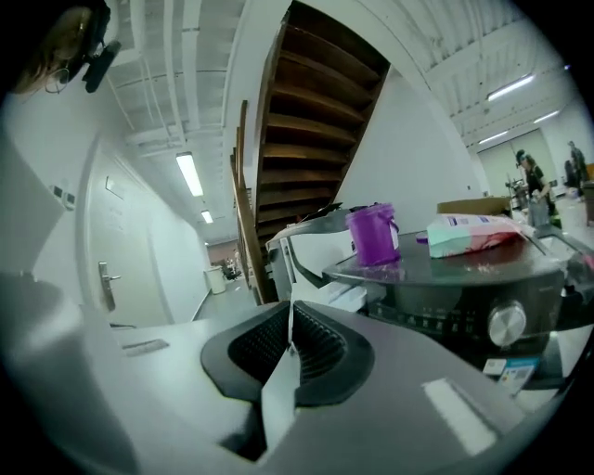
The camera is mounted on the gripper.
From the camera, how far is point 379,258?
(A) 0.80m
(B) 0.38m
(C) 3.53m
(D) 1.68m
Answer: (B) 0.38m
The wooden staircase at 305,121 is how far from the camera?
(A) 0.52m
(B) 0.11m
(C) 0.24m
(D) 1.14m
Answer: (D) 1.14m
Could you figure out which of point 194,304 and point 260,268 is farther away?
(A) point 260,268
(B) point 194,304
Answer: (B) point 194,304
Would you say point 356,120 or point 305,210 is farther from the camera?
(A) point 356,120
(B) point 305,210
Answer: (B) point 305,210
